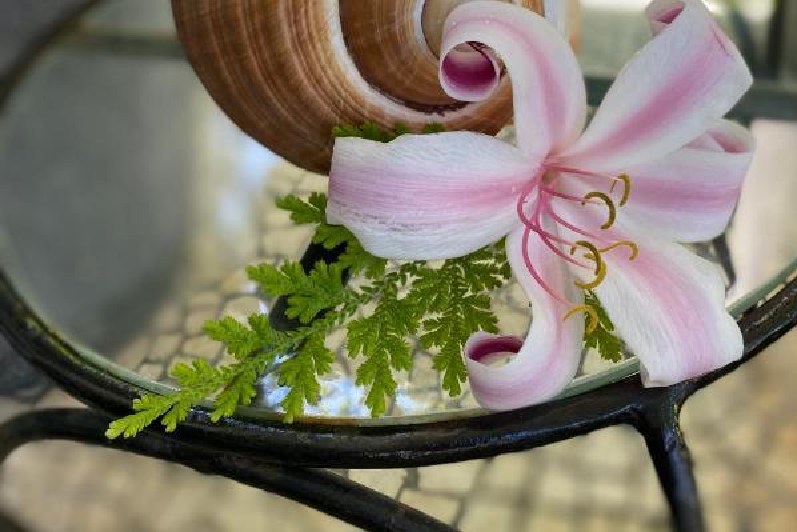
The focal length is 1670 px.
(1) How wide is the pink lily flower at <572, 195> from the gripper's point of view? Use cm.
Solution: 11
